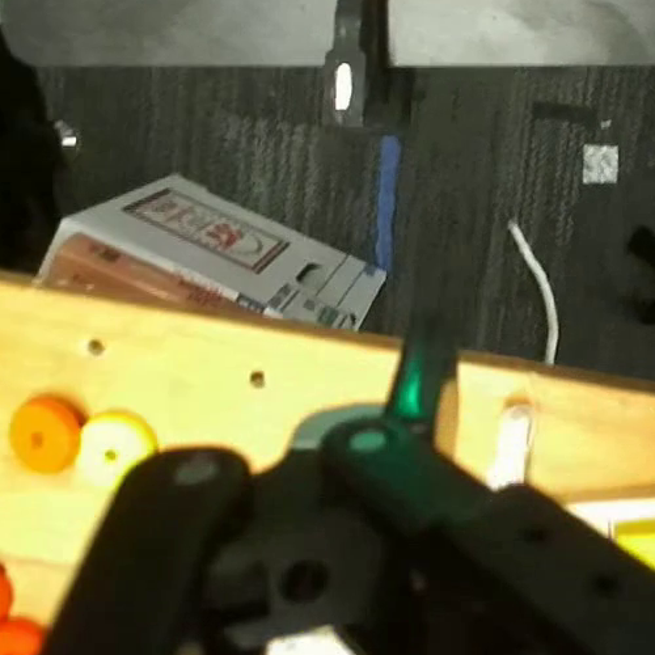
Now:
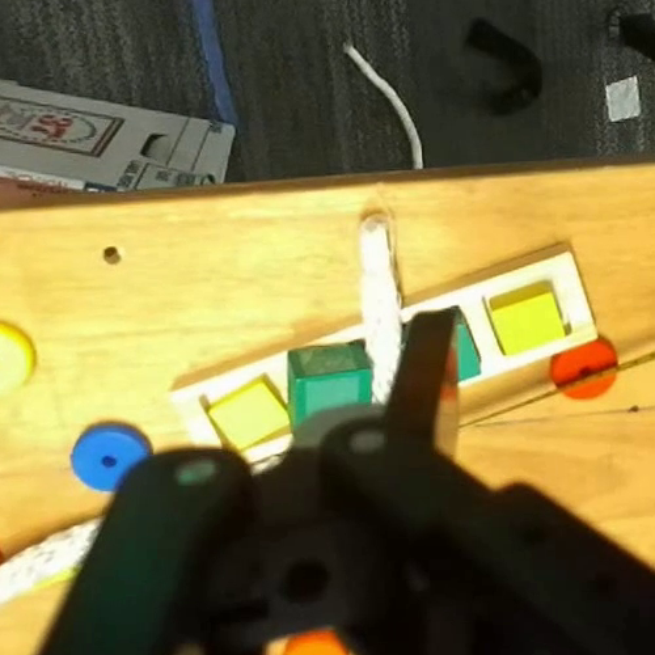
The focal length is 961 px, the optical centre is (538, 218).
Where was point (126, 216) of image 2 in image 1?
[281, 345]
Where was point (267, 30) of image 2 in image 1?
[442, 192]
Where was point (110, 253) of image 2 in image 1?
[256, 377]
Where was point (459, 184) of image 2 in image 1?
[613, 393]
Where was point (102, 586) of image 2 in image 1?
on the gripper
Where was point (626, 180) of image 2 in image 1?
out of view
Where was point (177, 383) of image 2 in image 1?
hidden
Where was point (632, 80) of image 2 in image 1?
out of view
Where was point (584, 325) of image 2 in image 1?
out of view
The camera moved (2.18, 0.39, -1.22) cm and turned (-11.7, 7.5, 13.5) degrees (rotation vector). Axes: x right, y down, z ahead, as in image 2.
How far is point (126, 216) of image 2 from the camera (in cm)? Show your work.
In image 1: (281, 345)
Lens distortion: small
With the camera's turn undone = (281, 345) rotated by (11.7, -7.5, -13.5) degrees = (161, 224)
Shift in x = 161 - 126 = 35 px
Pixels from centre = 161 - 538 = -377 px
Depth = (focal length · move right - pixels from centre · move ahead) / shift = (961 · 2.18 - (-377) · (-1.22)) / 35 = (2094.98 - 459.94) / 35 = 1635.04 / 35 = 46.7 cm
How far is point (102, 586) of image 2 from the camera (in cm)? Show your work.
In image 1: it moves with the camera, so can't triangulate
Estimated depth ≈ 8.9 cm
